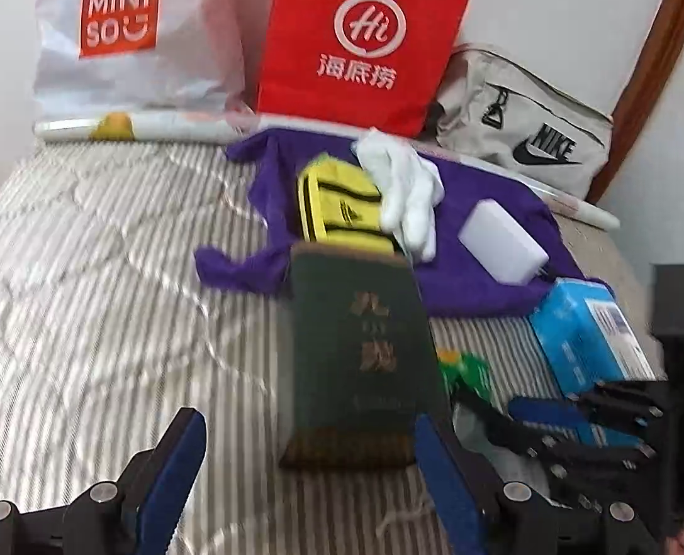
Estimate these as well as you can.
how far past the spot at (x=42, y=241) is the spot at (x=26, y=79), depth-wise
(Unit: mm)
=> 141 millimeters.
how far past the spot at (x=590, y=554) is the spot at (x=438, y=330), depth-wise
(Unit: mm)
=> 241 millimeters.
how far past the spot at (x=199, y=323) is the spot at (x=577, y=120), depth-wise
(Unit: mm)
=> 268 millimeters.
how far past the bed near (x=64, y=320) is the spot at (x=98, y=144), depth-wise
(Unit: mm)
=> 140 millimeters.
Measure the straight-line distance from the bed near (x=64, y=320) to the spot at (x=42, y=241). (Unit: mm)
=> 91 millimeters.
